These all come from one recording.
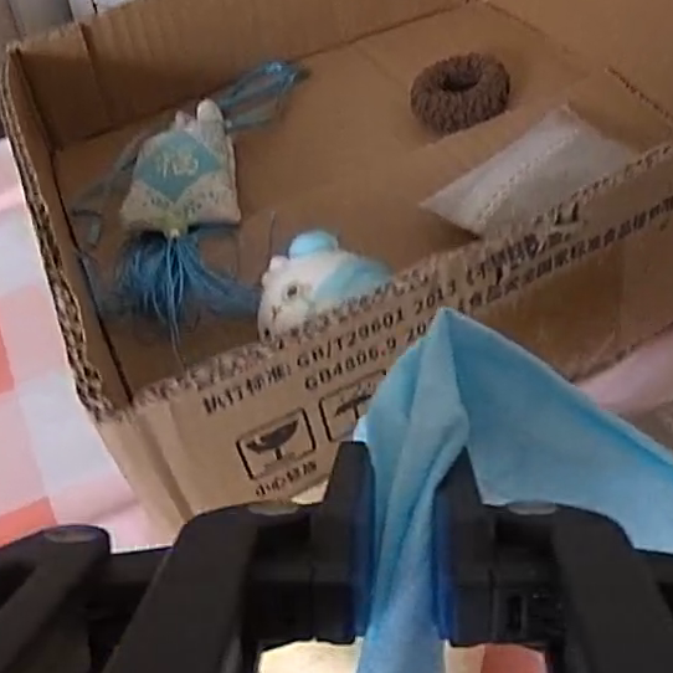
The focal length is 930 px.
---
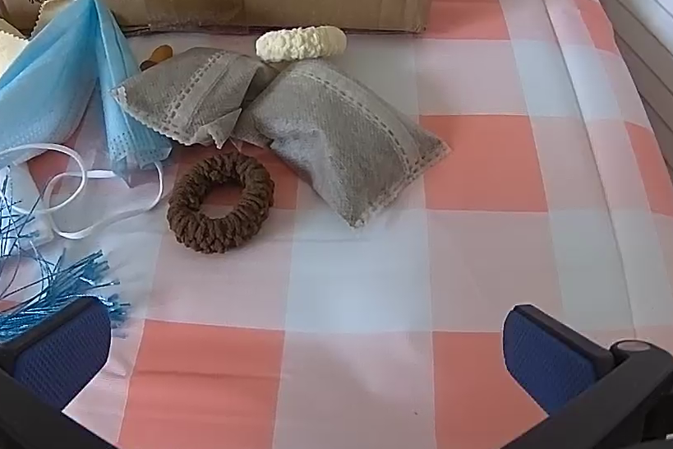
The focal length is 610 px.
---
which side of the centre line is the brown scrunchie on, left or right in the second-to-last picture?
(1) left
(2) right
2
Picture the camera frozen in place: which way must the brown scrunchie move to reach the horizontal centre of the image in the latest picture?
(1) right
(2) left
1
